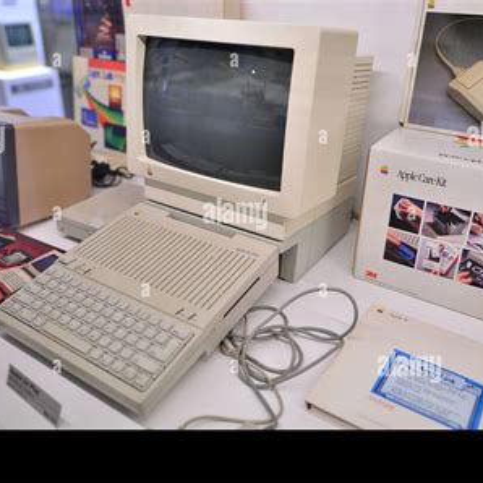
[request] Not the length, the width: how wide is the beige crt monitor near column 266, row 106?
[reply] 27.3 cm
[request] I need the actual distance from the cardboard product box near column 456, row 222 to the beige keyboard near column 101, row 326, not the on-screen one.
[reply] 47.1 cm
[request] What distance is the beige keyboard near column 101, row 326 from the camera at?
[reply] 71.4 cm
